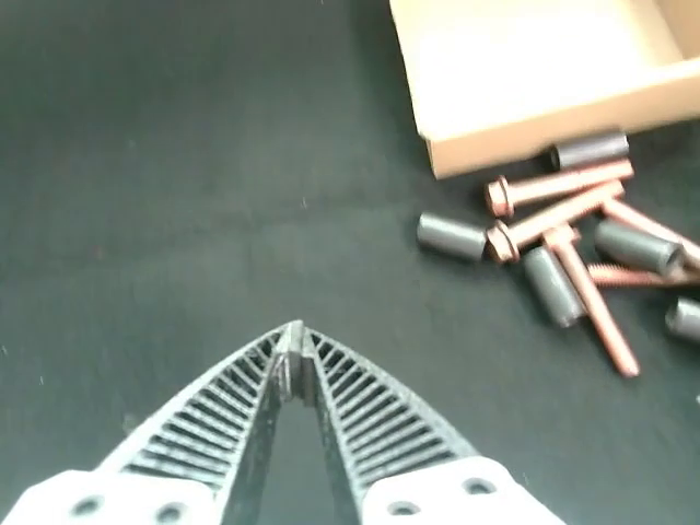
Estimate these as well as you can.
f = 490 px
Tell me the distance between the lone sleeve at pixel column 451, row 236 and point column 124, row 409. (in inches) Use a full sentence.
Answer:
The lone sleeve at pixel column 451, row 236 and point column 124, row 409 sit about 7.7 in from each other.
What's the distance to the lone sleeve at pixel column 451, row 236 from the camera position, in inches? Use a full sentence.
Answer:
Seen from the camera, the lone sleeve at pixel column 451, row 236 lies at a depth of 9.8 in.
Ranking point column 591, row 107 and point column 113, row 487 by distance from the camera, which comes out farther? Use a full sentence.
Answer:
Given point column 591, row 107 and point column 113, row 487, the farther one from the lens is point column 591, row 107.
Out of point column 454, row 61 and point column 268, row 24, which one is the farther away? Use a full sentence.
Answer:
Comparing point column 454, row 61 with point column 268, row 24, the object at greater depth is point column 268, row 24.
How far away from the viewer does point column 476, row 176 sit, in inches? Use a full sentence.
Answer:
Point column 476, row 176 has a depth from the camera of 10.5 in.
Can you measure point column 281, row 279 to point column 113, row 487, in inches? Use a full sentence.
Answer:
The distance of point column 281, row 279 from point column 113, row 487 is about 7.8 in.
Range to point column 124, row 409, in inches? Use a full sentence.
Answer:
The distance between the lens and point column 124, row 409 is 10.5 in.
If you measured straight from point column 268, row 24 to point column 454, row 61 with a ruler, what would you get, in inches? Use a full sentence.
Answer:
The vector from point column 268, row 24 to point column 454, row 61 has a length of 5.2 in.
